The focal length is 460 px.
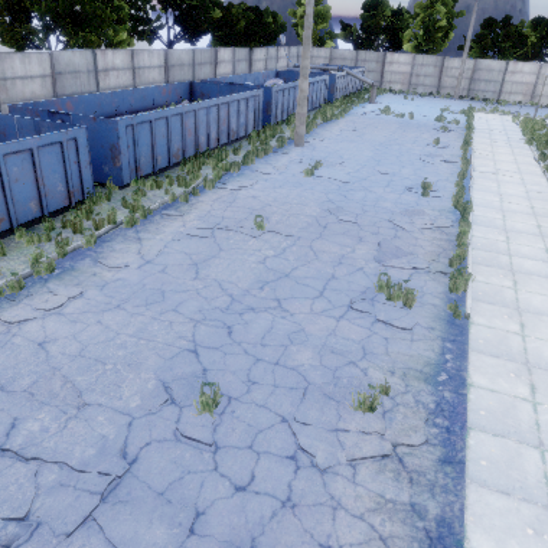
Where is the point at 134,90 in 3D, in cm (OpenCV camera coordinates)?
(-637, -845, 2098)

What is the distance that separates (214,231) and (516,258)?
26.6ft

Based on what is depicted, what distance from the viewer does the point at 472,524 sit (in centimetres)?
546

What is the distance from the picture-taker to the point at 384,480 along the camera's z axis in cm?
591

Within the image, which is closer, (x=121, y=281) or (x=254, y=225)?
(x=121, y=281)

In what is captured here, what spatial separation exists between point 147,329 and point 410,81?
4681cm

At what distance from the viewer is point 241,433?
647cm

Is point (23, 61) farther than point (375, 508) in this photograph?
Yes

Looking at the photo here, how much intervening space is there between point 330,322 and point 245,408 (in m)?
2.84

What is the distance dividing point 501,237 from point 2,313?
12.8 metres

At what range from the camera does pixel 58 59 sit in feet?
65.6

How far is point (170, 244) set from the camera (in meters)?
11.8

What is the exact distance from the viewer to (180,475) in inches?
229

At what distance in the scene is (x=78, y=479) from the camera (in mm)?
5606

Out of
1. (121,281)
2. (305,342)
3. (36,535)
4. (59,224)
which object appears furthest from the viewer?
(59,224)

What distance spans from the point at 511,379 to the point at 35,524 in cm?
719

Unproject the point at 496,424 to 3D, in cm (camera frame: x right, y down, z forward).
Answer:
(330, 222, 687)

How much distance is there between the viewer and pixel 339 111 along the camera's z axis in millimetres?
31764

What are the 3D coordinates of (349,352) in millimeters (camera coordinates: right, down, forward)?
(1347, 1385, 8213)

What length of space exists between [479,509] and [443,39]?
5079 cm

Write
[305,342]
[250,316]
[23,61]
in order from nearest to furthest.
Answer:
[305,342] → [250,316] → [23,61]

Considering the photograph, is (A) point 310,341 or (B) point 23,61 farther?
(B) point 23,61

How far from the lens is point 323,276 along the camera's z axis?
10.7 meters
